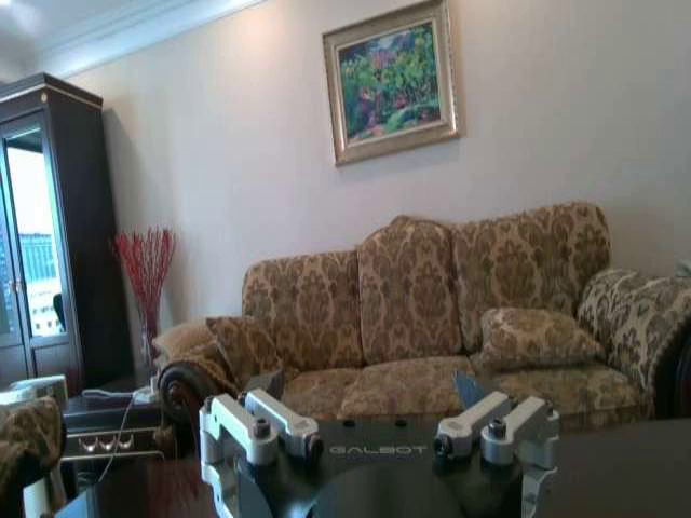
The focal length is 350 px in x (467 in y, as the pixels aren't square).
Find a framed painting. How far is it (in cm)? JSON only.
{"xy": [391, 78], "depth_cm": 220.5}
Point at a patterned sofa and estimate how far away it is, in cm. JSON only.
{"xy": [431, 314], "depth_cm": 187.2}
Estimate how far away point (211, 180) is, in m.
2.53
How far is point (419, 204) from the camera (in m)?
2.21
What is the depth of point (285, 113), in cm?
238.4
